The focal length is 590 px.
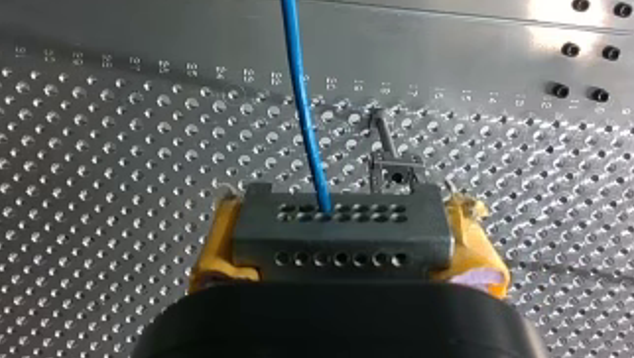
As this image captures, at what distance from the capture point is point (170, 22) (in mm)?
445

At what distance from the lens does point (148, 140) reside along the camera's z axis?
0.477 meters

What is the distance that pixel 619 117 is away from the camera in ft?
1.480

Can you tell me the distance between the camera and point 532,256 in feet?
1.629

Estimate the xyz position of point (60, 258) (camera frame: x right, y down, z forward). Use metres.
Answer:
(-0.214, 0.067, 0.507)

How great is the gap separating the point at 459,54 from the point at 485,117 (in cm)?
5.4

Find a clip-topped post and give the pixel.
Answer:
(394,170)

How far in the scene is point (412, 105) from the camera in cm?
45.6

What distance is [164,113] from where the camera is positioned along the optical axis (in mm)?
468

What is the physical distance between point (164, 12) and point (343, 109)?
0.149m

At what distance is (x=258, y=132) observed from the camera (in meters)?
0.470

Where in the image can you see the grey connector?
(337, 223)

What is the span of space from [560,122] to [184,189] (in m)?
0.304

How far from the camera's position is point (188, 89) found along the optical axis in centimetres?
46.1

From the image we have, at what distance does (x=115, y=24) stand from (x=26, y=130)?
0.374 feet

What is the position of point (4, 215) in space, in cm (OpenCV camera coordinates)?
(-25.7, 3.0, 50.3)
